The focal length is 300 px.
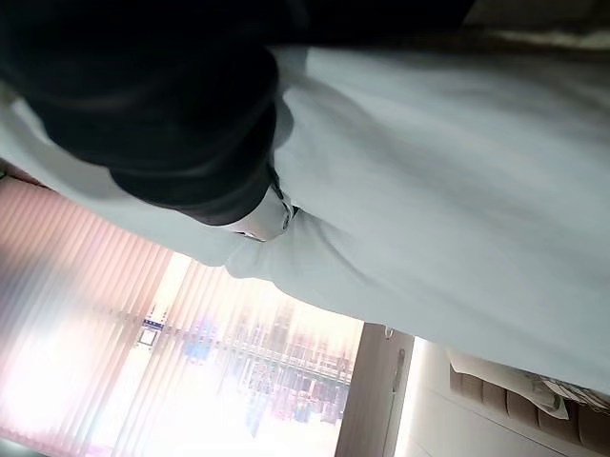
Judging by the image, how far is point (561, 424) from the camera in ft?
3.02

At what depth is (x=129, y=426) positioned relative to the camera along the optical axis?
183.1 centimetres

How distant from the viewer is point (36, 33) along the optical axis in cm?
10.0

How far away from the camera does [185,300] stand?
2012mm

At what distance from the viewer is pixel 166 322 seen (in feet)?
6.48

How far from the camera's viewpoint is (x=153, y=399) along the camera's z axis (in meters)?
1.87

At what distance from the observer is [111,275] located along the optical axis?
1996 mm
